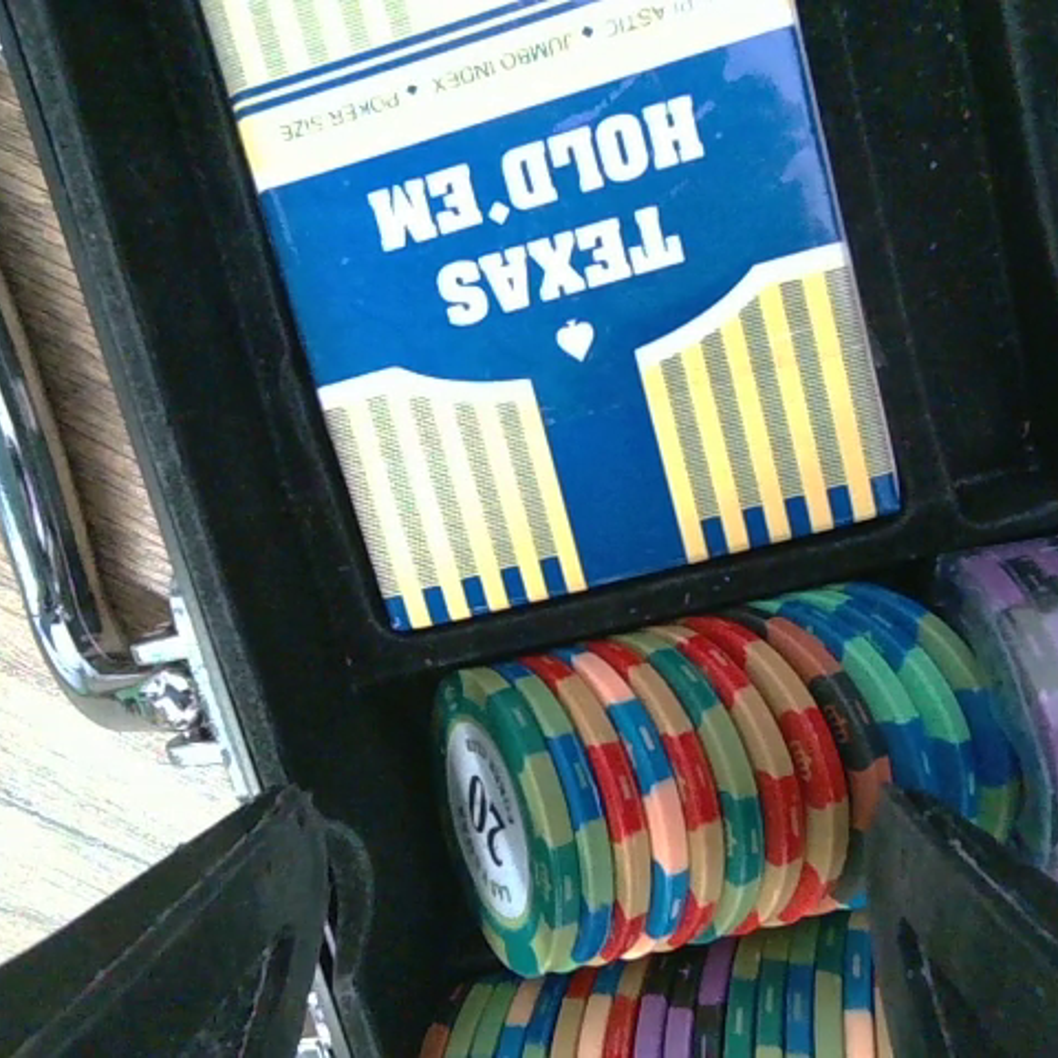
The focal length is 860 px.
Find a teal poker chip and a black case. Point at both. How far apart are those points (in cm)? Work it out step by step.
Teal poker chip: pixel (948, 732), depth ≈ 9.2 cm
Black case: pixel (1021, 428), depth ≈ 11.8 cm
Gap in the image plane ≈ 4.2 cm
Depth gap = 11.8 − 9.2 = 2.6 cm
Total distance = √(gap in the image plane² + depth gap²) = √(4.2² + 2.6²) = 4.9 cm
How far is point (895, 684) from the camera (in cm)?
9.5
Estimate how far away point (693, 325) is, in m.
0.101
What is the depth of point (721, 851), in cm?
9.6
